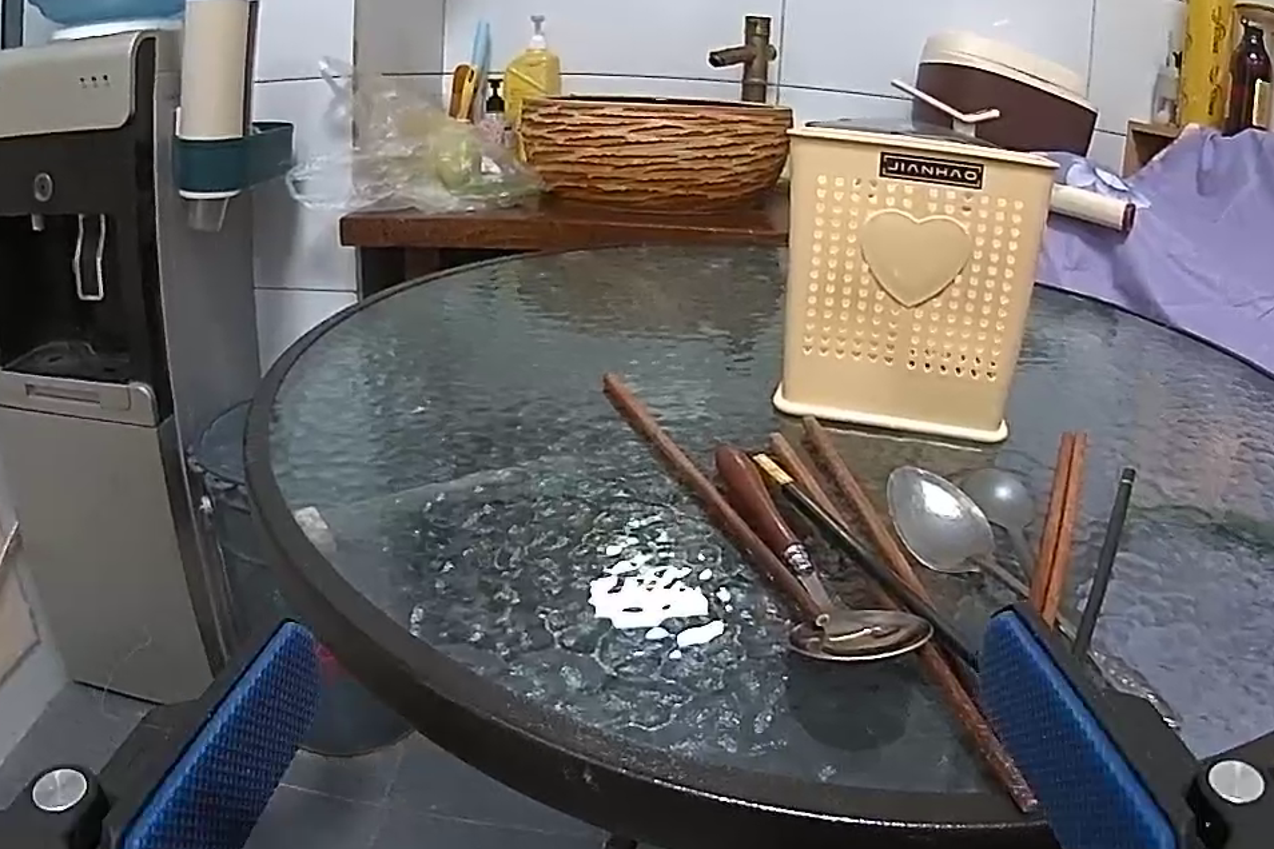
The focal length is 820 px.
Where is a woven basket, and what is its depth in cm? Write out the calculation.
Position in the image: (622, 152)
Edge pixels: (651, 210), (656, 99)
Span in pixels = √((656 - 651)² + (210 - 99)²) = 111 px
True span ≈ 14.2 cm
Distance = focal length · true span / span in pixels = 820 · 14.2 / 111 = 104.9 cm
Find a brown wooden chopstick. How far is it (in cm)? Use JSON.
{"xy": [644, 423], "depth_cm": 42.8}
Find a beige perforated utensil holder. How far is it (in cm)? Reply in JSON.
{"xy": [911, 236], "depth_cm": 40.1}
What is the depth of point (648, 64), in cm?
135.4
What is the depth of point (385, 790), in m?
0.954
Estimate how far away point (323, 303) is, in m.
1.098
